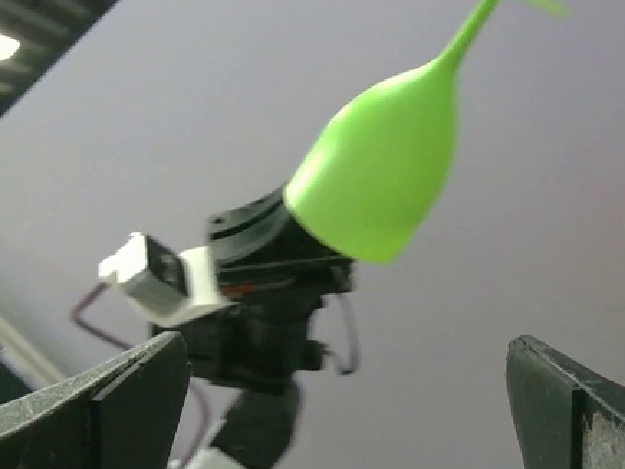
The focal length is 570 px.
Query: Sideways move to line up with the stem, please.
Result: 5.3 centimeters right
Query: Give the along-axis distance from the fingertip plane to the stem.
Result: 20.5 centimeters
